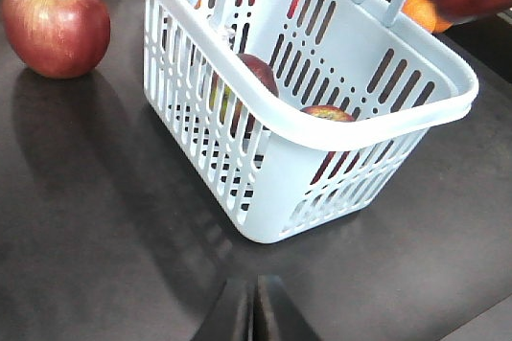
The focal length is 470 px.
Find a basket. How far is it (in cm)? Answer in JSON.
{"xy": [341, 47], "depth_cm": 45.3}
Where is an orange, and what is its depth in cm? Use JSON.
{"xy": [418, 7], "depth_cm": 67.9}
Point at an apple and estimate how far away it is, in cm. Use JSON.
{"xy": [56, 21], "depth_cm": 42.4}
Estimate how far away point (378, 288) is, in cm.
39.7
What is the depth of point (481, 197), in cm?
51.6
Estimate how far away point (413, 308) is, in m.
0.391
